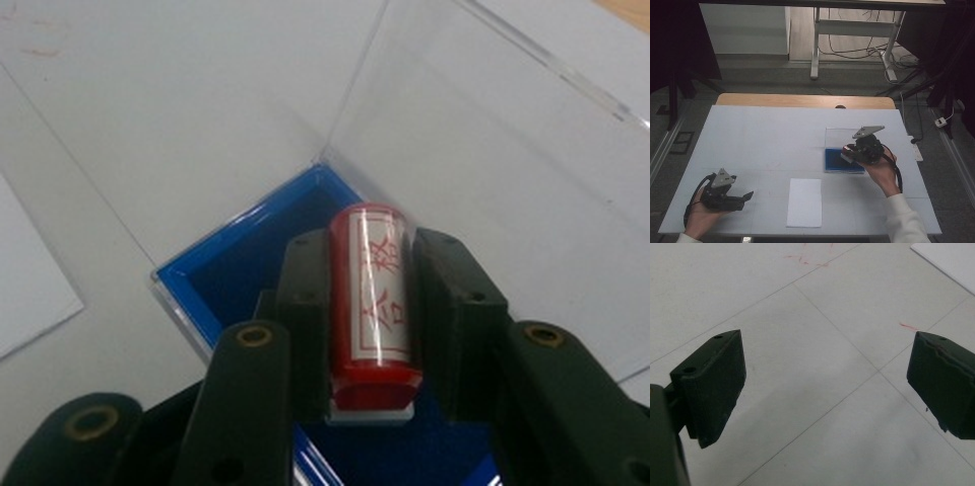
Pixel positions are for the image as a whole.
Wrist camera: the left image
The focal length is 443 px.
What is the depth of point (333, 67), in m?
0.239
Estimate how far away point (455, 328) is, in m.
0.074
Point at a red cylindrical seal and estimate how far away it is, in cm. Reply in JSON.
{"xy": [370, 304], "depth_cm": 9.0}
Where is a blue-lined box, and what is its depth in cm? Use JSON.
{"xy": [238, 266], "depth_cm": 16.9}
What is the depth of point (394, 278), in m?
0.093
